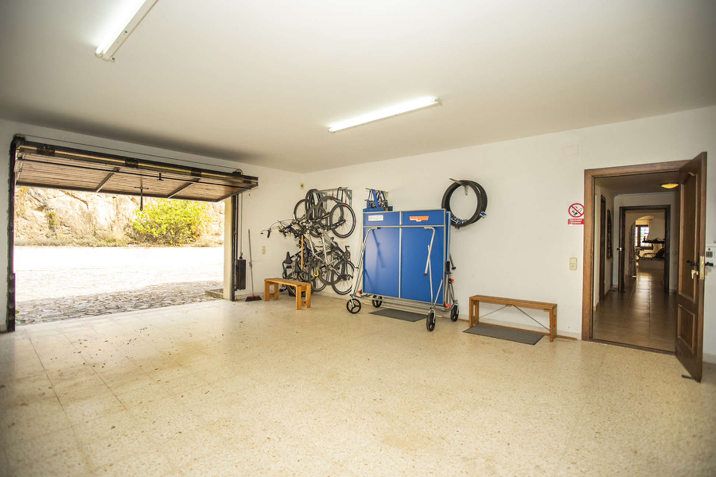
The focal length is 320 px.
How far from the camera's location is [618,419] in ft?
7.82

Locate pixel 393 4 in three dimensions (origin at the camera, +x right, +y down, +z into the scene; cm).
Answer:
(23, -150, 208)

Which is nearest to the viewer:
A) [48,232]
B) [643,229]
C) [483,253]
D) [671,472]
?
[671,472]

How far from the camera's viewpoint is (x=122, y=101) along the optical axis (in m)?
3.66

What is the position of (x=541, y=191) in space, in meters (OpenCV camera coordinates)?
(2.63, -0.68, 4.63)

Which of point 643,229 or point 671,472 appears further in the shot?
point 643,229

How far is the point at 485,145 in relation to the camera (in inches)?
203

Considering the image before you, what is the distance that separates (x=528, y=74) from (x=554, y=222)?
237 centimetres

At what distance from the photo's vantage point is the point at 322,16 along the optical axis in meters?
2.20

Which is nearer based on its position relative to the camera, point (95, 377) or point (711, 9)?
point (711, 9)

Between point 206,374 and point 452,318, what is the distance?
364cm

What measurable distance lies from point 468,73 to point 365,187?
153 inches

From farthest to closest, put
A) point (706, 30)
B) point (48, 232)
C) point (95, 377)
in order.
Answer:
point (48, 232)
point (95, 377)
point (706, 30)

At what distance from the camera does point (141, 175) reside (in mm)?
5129

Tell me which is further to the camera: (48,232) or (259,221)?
(48,232)

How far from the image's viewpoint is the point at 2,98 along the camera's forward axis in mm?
3605

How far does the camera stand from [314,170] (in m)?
7.59

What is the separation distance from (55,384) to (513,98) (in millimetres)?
5182

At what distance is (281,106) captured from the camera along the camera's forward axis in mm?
3789

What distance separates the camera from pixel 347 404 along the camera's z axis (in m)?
2.56

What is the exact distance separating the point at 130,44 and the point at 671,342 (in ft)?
22.0

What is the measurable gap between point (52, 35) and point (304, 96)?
2020mm

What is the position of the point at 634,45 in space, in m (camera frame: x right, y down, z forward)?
(2.10, -1.47, 2.46)
